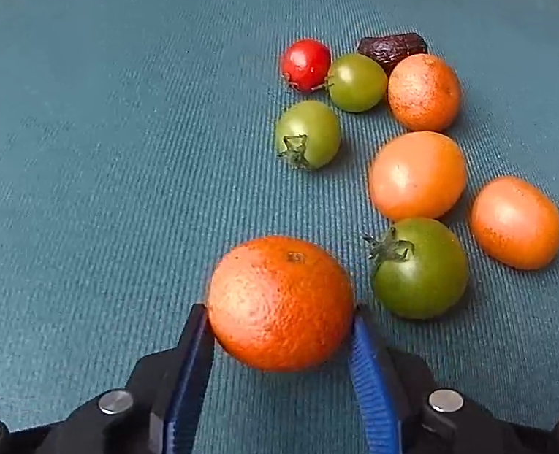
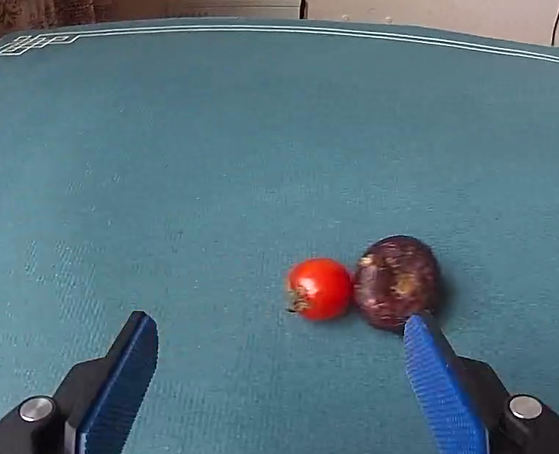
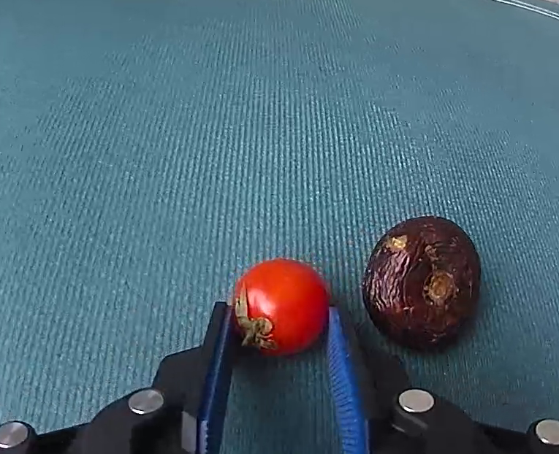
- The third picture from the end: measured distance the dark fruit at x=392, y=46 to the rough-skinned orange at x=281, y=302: 17.2 cm
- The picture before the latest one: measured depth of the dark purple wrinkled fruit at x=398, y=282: 18.1 cm
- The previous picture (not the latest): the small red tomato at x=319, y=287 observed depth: 18.2 cm
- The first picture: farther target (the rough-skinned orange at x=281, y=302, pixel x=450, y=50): pixel x=450, y=50
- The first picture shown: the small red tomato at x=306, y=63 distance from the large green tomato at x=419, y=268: 12.7 cm
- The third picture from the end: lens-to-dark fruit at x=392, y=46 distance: 22.0 cm
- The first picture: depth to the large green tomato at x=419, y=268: 13.9 cm
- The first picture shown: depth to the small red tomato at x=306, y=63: 21.7 cm
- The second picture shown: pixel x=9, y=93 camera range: 30.9 cm
